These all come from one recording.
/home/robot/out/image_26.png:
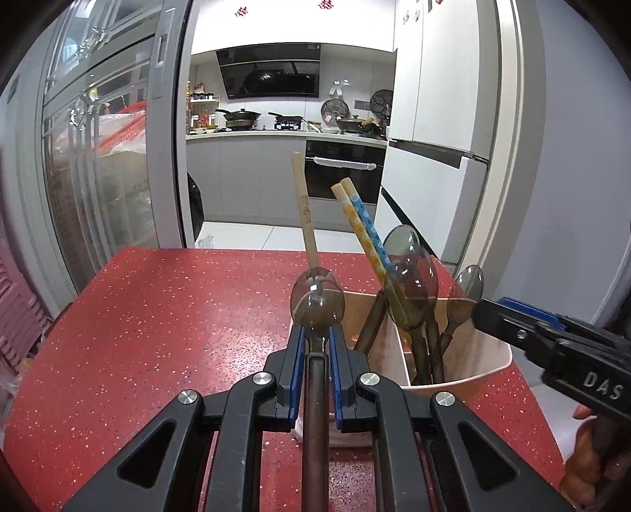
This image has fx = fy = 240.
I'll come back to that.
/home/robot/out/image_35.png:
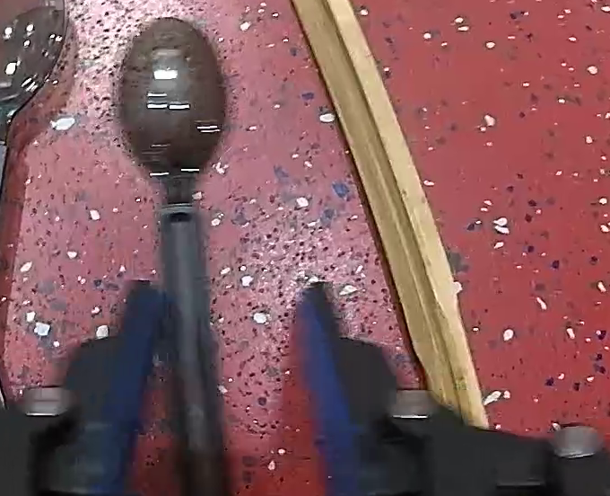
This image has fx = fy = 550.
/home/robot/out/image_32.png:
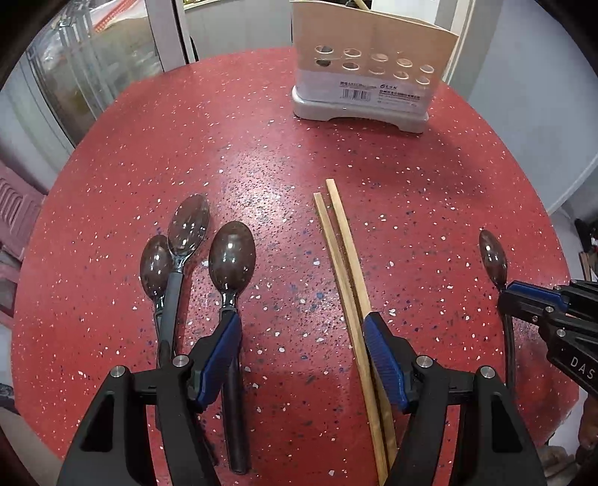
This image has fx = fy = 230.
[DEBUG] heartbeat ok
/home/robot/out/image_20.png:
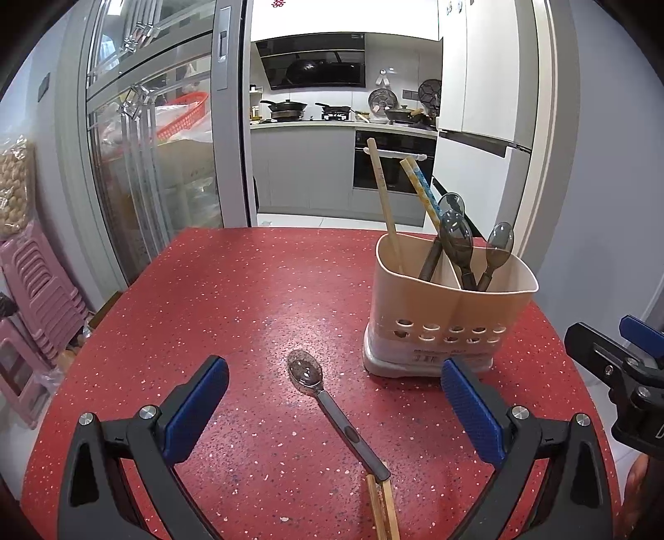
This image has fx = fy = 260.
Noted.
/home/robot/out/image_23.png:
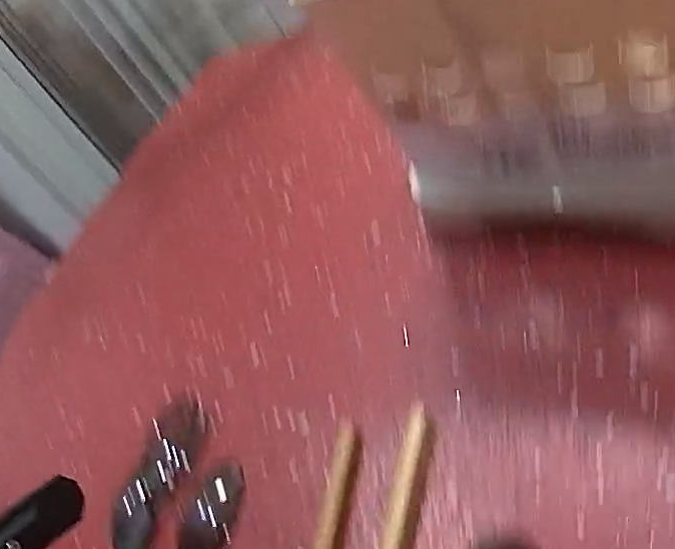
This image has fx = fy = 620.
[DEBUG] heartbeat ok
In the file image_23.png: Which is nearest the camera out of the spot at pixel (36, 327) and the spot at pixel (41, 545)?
spot at pixel (41, 545)
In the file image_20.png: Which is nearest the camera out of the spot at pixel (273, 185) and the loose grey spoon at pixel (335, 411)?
loose grey spoon at pixel (335, 411)
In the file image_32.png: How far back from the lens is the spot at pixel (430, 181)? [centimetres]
18.3
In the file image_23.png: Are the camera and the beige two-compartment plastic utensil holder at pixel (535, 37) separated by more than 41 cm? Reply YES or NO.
NO
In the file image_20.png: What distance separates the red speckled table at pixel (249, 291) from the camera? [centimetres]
37.5
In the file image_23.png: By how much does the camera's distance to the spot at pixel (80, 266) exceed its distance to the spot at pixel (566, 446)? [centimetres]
35.1
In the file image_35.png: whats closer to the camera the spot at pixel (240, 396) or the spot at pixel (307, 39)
spot at pixel (240, 396)
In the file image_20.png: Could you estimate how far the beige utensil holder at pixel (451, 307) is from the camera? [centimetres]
19.2
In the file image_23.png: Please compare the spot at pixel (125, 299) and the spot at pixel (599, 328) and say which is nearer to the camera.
spot at pixel (599, 328)
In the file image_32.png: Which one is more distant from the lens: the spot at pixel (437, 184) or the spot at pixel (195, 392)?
spot at pixel (437, 184)
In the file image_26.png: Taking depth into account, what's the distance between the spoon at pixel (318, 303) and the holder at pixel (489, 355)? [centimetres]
14.4
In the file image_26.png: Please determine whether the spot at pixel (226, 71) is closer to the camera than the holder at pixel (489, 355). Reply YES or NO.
NO
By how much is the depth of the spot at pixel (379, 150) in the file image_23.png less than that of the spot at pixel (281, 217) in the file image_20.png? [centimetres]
166.9
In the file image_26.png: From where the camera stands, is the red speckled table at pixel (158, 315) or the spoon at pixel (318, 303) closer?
spoon
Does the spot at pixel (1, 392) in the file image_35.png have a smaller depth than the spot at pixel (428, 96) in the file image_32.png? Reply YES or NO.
YES
